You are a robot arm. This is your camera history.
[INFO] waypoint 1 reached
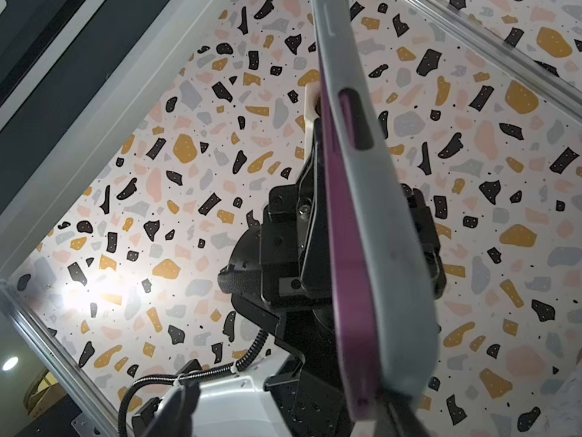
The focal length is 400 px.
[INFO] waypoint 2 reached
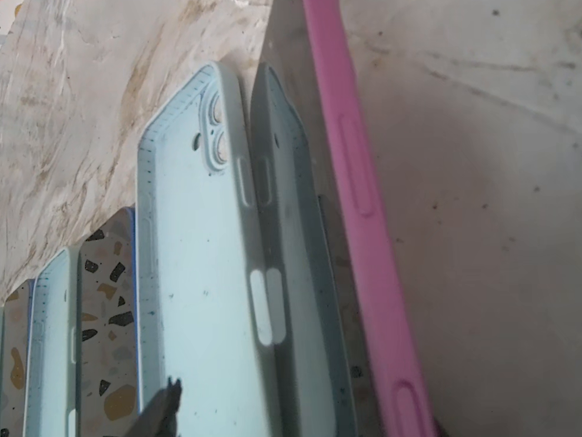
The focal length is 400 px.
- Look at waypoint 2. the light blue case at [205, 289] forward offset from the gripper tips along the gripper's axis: 0.059 metres
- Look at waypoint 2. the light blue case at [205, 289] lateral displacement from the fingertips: Left: 0.029 metres
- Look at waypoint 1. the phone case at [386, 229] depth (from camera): 0.086 metres
